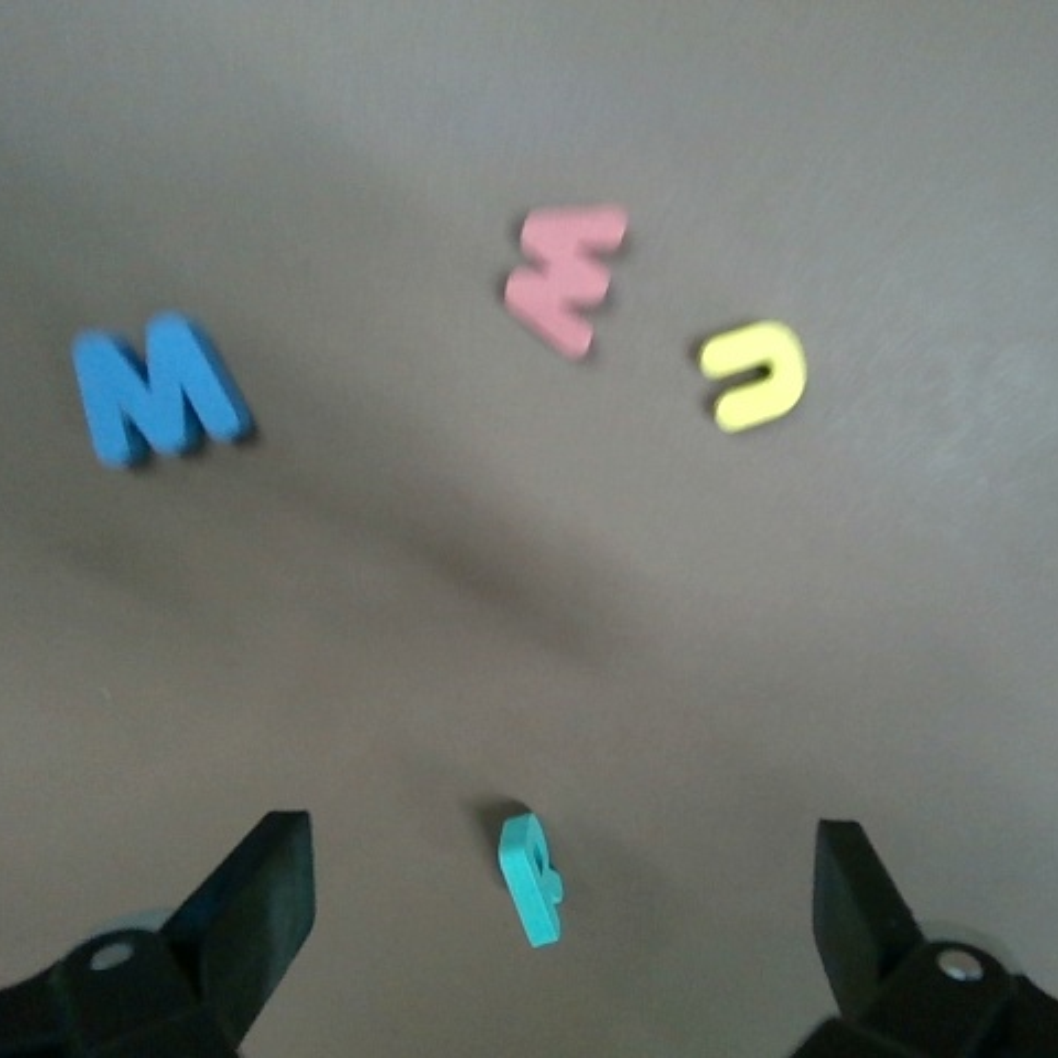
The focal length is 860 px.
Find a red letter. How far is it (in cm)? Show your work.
Position in the image: (567, 274)
Edge pixels: (541, 335), (581, 207)
Size in the image = √((581 - 541)² + (335 - 207)²) = 134 px
Actual size ≈ 3.2 cm
Distance from the camera = focal length · actual size / size in the image = 860 · 3.2 / 134 = 20.5 cm
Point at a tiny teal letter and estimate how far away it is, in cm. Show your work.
Position in the image: (530, 873)
Edge pixels: (509, 816), (556, 943)
Size in the image = √((556 - 509)² + (943 - 816)²) = 135 px
Actual size ≈ 3.8 cm
Distance from the camera = focal length · actual size / size in the image = 860 · 3.8 / 135 = 24.2 cm
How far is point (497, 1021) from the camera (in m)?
0.279
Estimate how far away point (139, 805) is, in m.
0.251
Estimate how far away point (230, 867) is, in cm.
12.7
